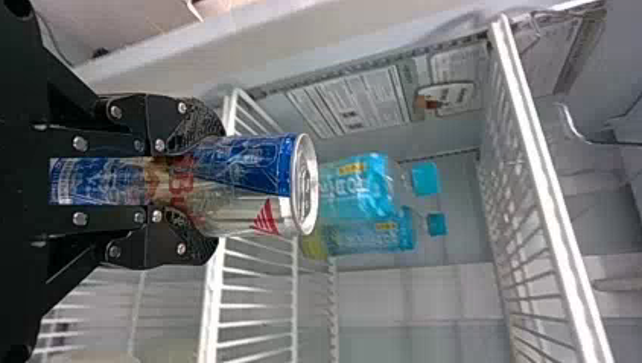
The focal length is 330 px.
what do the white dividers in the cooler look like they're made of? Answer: They look like white-coated metal wire.
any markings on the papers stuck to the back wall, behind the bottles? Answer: rows of small printed text
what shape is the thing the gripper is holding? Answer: a slim cylinder
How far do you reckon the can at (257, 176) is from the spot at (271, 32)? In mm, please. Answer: The vector from the can at (257, 176) to the spot at (271, 32) has a length of 234 mm.
